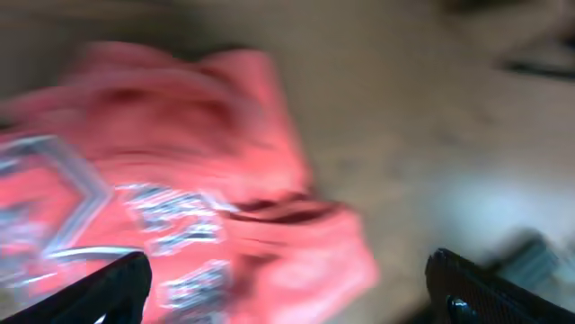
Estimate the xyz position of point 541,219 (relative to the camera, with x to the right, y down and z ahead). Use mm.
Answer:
(395, 89, 453)

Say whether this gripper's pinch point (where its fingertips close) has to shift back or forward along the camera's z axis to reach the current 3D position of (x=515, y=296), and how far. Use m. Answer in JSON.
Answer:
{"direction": "back", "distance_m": 0.029}

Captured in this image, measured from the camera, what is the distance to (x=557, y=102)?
18.82 inches

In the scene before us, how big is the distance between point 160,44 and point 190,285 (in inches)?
7.82

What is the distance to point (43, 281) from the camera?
18.8 cm

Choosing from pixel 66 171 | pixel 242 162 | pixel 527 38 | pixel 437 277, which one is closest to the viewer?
pixel 437 277

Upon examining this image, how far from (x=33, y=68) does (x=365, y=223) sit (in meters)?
0.32

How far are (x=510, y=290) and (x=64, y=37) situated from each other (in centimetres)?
29.4

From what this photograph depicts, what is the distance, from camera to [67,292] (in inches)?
2.53

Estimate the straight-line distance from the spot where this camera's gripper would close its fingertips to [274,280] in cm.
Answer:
18.1

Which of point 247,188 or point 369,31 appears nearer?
point 247,188

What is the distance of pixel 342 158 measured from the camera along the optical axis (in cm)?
31.1

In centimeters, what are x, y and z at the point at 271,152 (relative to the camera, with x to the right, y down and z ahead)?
(-1.7, -0.9, 27.3)

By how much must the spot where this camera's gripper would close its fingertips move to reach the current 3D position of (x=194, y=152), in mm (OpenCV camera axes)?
(-75, -42, 136)

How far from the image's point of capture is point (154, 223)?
0.21 meters

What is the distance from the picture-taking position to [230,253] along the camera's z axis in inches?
9.81

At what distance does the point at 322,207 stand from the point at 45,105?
23.8cm

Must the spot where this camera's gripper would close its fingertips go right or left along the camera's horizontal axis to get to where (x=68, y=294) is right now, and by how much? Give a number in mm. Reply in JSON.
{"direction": "left", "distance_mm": 48}

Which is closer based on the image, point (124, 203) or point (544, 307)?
point (544, 307)

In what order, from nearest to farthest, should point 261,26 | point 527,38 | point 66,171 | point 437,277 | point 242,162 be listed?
1. point 437,277
2. point 66,171
3. point 242,162
4. point 261,26
5. point 527,38

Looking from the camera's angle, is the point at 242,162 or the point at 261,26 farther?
the point at 261,26

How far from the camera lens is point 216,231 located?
0.24 metres

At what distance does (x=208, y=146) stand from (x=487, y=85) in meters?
0.40

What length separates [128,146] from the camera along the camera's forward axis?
8.10 inches

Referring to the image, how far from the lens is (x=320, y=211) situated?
29.2 centimetres

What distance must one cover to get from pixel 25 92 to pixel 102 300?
8.46 inches

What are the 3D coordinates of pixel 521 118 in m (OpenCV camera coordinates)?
(0.353, -0.067, 0.439)
